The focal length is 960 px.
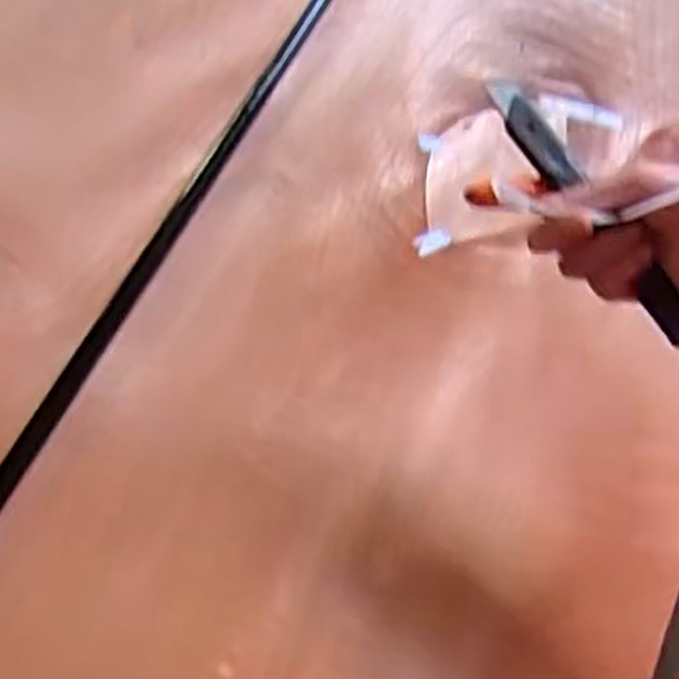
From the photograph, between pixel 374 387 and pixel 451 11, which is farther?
pixel 451 11

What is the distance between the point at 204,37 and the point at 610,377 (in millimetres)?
436

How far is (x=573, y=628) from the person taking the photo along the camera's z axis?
56.7 centimetres

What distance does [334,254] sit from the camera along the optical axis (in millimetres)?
688

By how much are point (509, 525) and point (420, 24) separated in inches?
15.87

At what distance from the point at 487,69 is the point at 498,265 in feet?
0.61

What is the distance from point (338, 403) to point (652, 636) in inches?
9.34

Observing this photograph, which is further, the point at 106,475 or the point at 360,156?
the point at 360,156

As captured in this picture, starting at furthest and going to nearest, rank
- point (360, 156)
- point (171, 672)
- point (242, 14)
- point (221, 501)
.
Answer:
point (242, 14) → point (360, 156) → point (221, 501) → point (171, 672)

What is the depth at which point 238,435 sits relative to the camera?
62.9 centimetres

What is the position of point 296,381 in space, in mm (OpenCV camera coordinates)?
(-29, 28, 647)

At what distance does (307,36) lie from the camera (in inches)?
29.97

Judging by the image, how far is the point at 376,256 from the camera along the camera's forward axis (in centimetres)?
68.3

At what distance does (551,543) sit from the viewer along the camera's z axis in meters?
0.59

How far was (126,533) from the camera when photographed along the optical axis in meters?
0.59

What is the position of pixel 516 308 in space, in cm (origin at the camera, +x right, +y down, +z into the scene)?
(12.1, -2.1, 65.5)

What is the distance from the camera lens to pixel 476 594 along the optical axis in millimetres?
576

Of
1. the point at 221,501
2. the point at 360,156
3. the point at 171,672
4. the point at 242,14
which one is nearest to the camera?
the point at 171,672

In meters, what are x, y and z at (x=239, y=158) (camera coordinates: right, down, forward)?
(-0.076, -0.137, 0.724)

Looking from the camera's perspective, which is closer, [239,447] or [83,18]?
[239,447]

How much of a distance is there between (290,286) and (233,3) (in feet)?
0.97

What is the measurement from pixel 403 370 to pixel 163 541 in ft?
0.62

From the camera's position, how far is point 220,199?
0.71 m
